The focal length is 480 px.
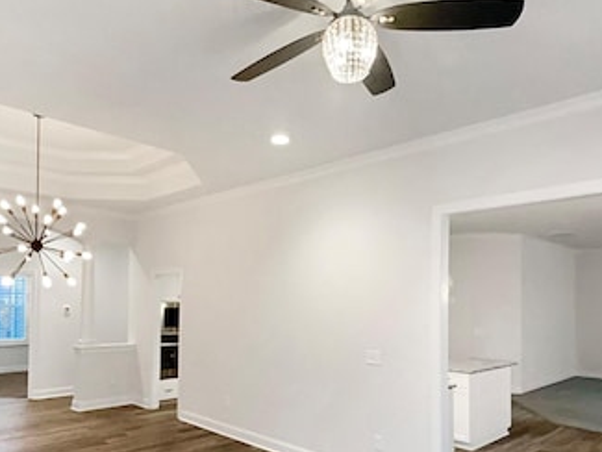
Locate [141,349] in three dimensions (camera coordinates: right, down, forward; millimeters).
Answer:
(-2618, 2062, 7618)

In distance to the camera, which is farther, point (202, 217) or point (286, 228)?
point (202, 217)

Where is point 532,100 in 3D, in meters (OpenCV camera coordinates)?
(1.54, -0.79, 3.47)

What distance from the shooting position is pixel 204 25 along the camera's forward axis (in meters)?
2.62

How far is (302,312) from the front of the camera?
16.5ft

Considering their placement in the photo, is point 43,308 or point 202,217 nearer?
point 202,217

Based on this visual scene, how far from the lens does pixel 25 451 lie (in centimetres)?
491

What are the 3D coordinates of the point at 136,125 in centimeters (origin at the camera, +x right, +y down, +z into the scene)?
(-129, -74, 393)

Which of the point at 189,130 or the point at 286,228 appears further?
the point at 286,228

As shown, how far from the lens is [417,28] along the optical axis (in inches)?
78.4

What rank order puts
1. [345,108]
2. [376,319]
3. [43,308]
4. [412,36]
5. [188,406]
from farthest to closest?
1. [43,308]
2. [188,406]
3. [376,319]
4. [345,108]
5. [412,36]

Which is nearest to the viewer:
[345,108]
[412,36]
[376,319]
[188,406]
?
[412,36]

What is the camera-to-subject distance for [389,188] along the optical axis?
4426 mm

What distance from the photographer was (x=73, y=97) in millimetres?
3452

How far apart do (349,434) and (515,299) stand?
5522mm

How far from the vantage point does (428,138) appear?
417 cm

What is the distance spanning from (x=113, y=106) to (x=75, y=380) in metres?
5.20

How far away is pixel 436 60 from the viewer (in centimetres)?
298

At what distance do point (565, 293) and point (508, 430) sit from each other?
18.7ft

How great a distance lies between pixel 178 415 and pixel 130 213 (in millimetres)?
3192

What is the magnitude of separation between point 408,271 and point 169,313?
5381 millimetres

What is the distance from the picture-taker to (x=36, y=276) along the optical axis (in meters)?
8.35

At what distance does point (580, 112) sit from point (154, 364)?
6.47m
